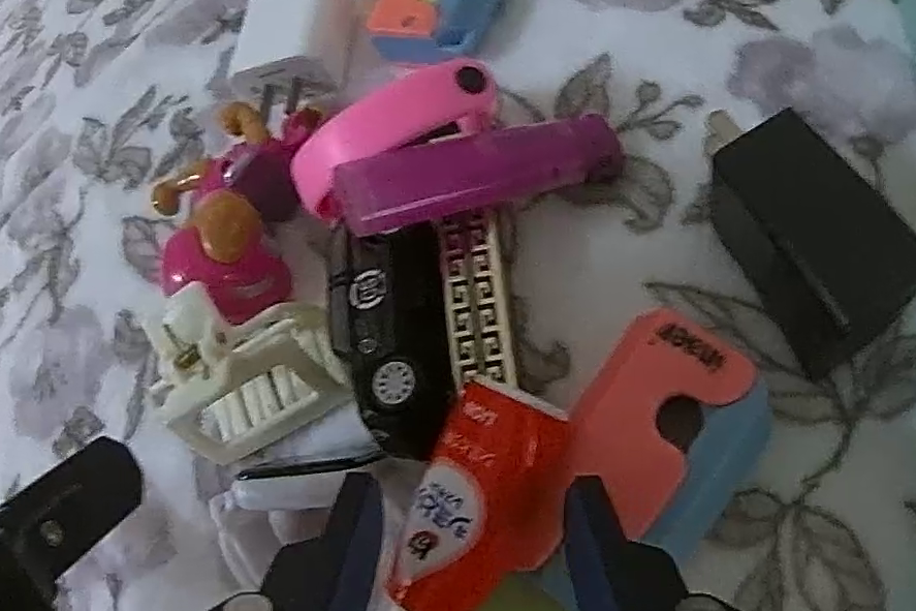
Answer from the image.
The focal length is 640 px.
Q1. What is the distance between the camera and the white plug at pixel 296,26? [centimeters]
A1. 21 centimeters

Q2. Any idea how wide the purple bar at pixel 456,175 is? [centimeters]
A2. 2 centimeters

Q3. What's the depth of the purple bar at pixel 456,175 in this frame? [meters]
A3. 0.16 meters

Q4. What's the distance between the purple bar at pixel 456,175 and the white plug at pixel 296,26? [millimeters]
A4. 105 millimeters

